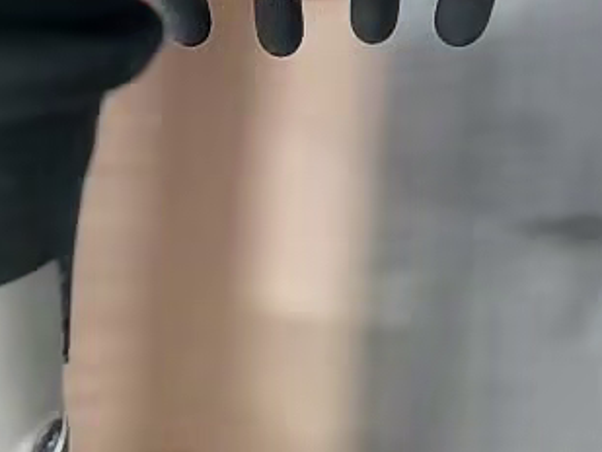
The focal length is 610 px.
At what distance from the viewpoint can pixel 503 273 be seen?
0.652 m

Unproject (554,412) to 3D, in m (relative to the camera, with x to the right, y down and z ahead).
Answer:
(0.242, 0.177, 0.630)

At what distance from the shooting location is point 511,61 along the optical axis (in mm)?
642

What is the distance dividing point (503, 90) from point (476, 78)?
3.1cm

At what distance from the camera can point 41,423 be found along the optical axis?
0.327 ft

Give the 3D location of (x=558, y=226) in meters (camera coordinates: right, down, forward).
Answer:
(0.250, -0.001, 0.623)

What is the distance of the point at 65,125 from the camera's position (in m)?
0.069

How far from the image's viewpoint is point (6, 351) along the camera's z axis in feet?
0.278

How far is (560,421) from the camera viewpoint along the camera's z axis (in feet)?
2.061

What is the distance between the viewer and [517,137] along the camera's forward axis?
641 millimetres

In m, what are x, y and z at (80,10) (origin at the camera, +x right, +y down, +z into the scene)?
(-0.023, -0.022, 0.060)

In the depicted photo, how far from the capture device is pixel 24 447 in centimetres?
9.9

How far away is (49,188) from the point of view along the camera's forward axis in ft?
0.239
